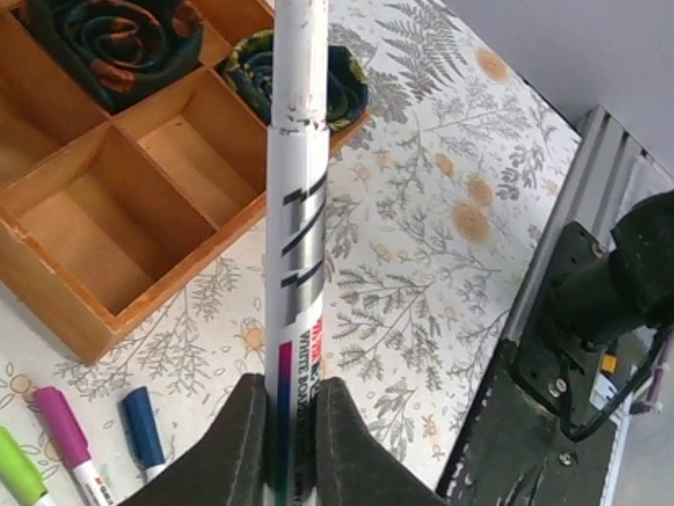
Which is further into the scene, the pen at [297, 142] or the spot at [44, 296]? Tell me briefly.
The spot at [44, 296].
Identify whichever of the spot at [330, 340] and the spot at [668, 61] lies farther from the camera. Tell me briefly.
The spot at [668, 61], it's more distant.
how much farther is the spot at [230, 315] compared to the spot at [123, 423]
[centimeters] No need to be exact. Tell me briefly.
by 7 centimetres
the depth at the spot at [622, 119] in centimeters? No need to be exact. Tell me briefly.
Roughly 81 centimetres.
